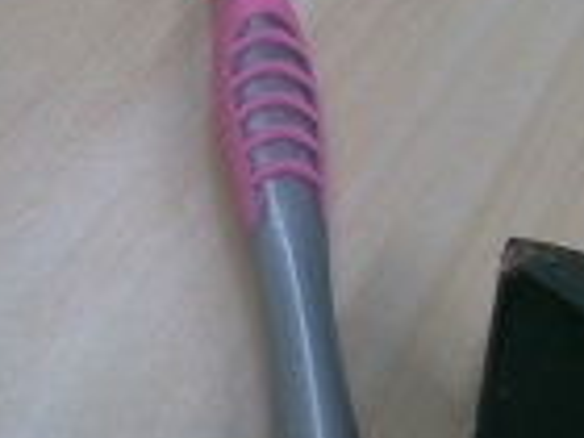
I'd like the distance from the camera to pixel 93,219. Roughly is fine. Use a full sentence.
In camera coordinates, pixel 93,219 has a depth of 117 millimetres.
What's the z-distance of pixel 494,152 from the camera? Roughly is fine. Use a full sentence.
Pixel 494,152 sits 136 millimetres from the camera.
please estimate depth for pixel 2,106
Roughly is fine. Use a full sentence.
Along the camera's viewing axis, pixel 2,106 is 123 millimetres out.
Depth of pixel 89,344 from the viewer? Roughly is fine. Use a full sentence.
Looking through the camera, pixel 89,344 is about 108 millimetres away.
depth of pixel 264,139
Roughly is fine. Use a full sentence.
Looking through the camera, pixel 264,139 is about 117 millimetres away.
Let me check the distance from pixel 264,139 to pixel 93,219. Roughly is fine. Use a full sentence.
The segment joining pixel 264,139 and pixel 93,219 has a length of 24 millimetres.
Give an estimate of the distance between pixel 494,152 and pixel 402,14. Roughly is fine. Use a full sentence.
The direct distance between pixel 494,152 and pixel 402,14 works out to 26 millimetres.
What's the spatial distance between pixel 519,202 and pixel 89,344? Roughly is fine. Use a full sentence.
Pixel 519,202 and pixel 89,344 are 61 millimetres apart.
